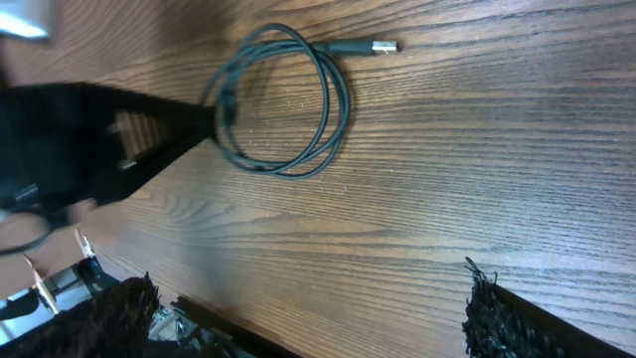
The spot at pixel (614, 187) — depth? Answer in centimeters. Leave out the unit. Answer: 15.0
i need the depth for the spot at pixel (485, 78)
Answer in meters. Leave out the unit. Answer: 0.163
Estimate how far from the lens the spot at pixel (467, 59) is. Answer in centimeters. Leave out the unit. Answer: 16.3
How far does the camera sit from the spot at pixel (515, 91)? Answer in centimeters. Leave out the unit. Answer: 15.7
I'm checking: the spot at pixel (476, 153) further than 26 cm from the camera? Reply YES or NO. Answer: NO
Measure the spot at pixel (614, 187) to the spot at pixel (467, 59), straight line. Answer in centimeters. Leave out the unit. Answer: 9.1
